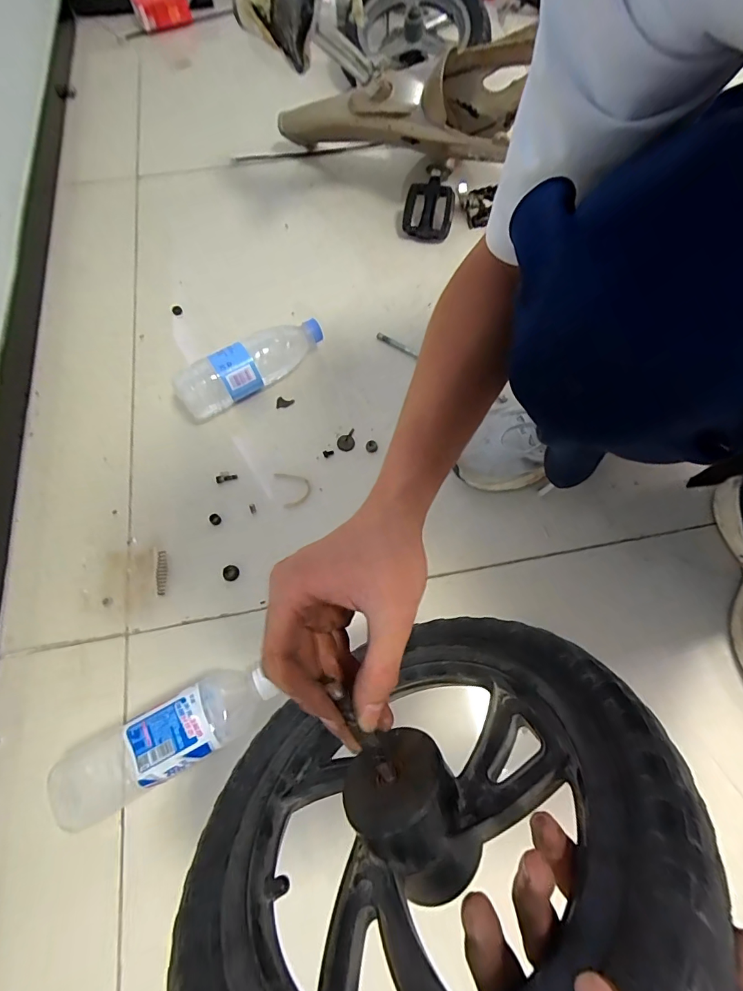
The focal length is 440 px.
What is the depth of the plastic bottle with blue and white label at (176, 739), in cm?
42.0
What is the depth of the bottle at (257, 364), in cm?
58.7
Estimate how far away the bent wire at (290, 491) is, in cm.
55.4
